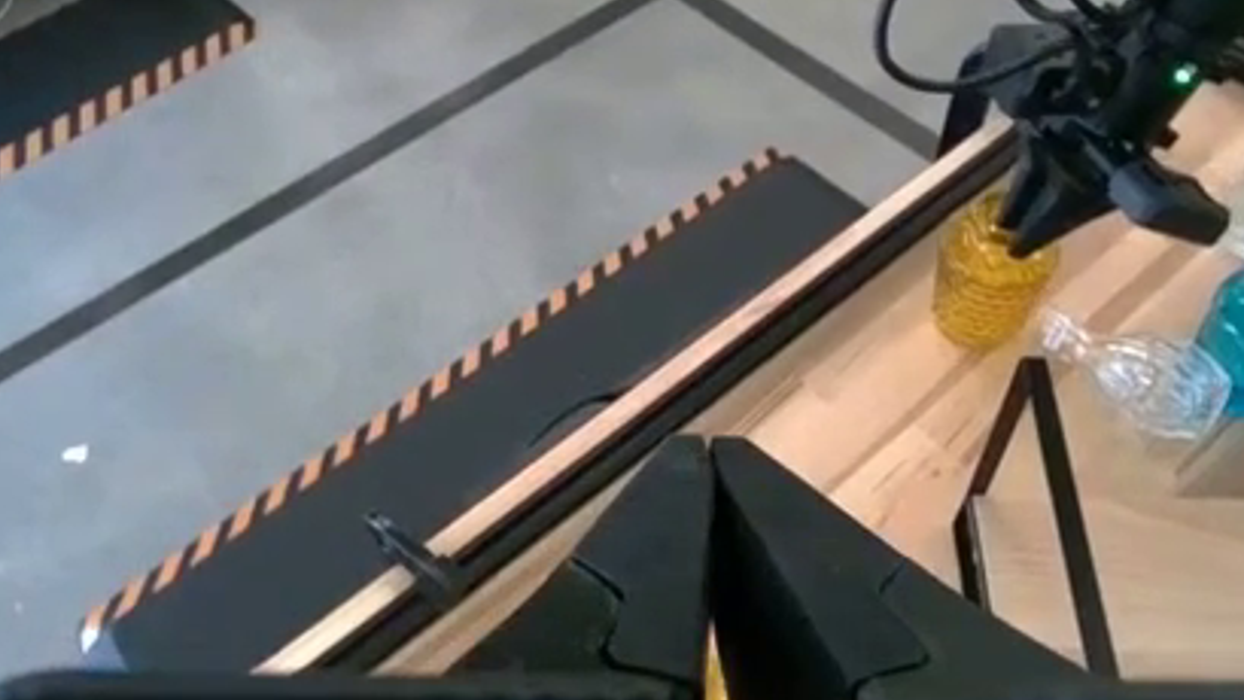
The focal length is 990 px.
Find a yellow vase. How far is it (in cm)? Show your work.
Position in the image: (990, 287)
Edges: (944, 233), (1026, 319)
Size in pixels = sqrt((1026 - 944)**2 + (319 - 233)**2) = 119 px
Actual size ~ 8.1 cm
Depth = focal length * actual size / size in pixels = 990 * 8.1 / 119 = 67.4 cm
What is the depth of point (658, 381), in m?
0.648
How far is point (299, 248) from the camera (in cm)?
194.3
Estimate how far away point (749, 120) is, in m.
2.084
